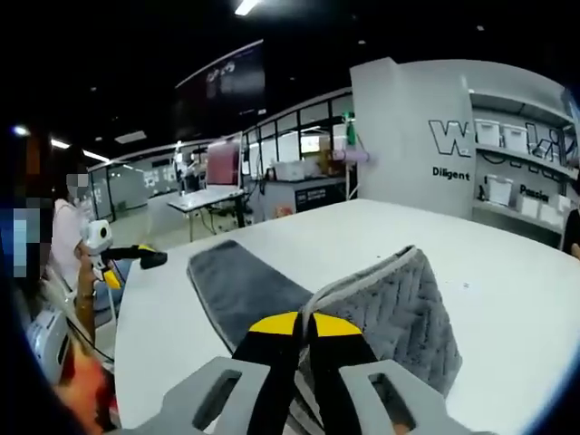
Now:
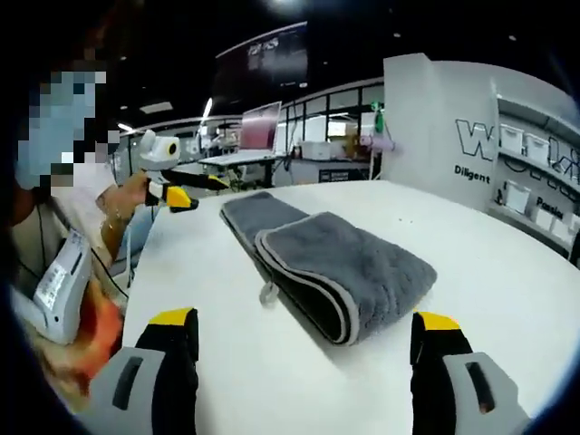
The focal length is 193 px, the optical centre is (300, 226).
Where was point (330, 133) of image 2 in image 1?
[303, 149]
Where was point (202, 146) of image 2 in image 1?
[179, 173]
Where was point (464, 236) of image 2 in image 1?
[450, 260]
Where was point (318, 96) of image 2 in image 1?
[288, 113]
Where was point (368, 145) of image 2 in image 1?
[341, 159]
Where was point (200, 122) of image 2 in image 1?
[175, 149]
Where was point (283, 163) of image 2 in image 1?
[258, 186]
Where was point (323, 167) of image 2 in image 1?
[298, 187]
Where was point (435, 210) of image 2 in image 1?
[416, 230]
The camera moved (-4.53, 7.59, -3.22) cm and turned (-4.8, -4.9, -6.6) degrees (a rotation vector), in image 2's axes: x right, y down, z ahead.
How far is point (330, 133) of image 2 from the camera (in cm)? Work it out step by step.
Same point in image 1: (303, 149)
Lens distortion: too large to triangulate
Depth ≈ 429.3 cm
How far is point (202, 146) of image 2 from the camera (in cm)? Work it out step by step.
Same point in image 1: (179, 173)
Lens distortion: too large to triangulate
Depth ≈ 511.3 cm
